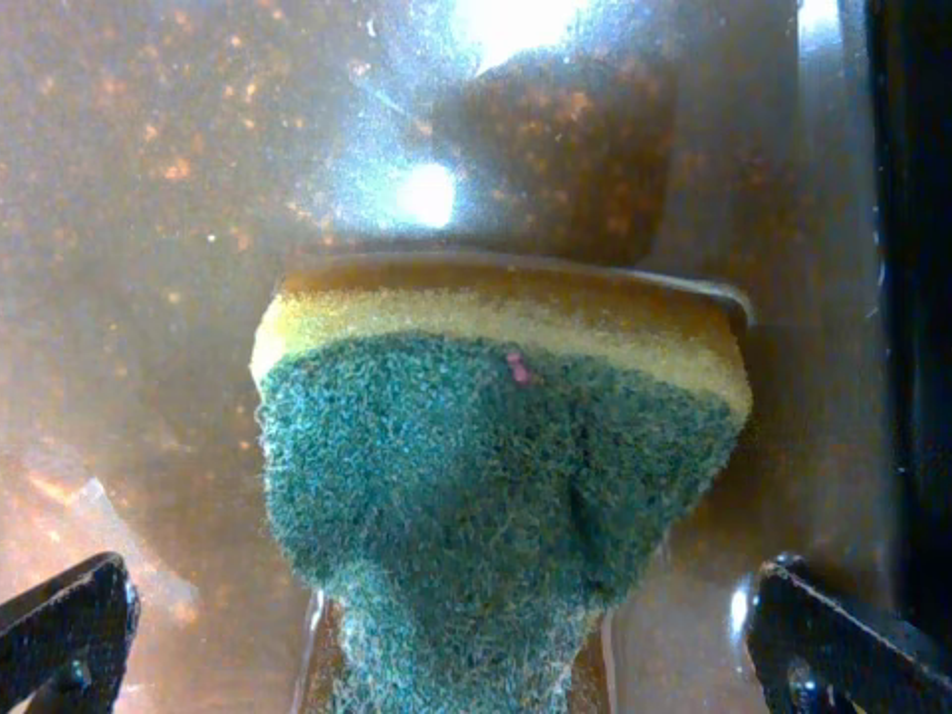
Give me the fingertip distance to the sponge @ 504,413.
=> approx. 0.036 m
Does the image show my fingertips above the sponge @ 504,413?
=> no
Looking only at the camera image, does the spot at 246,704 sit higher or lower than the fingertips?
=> lower
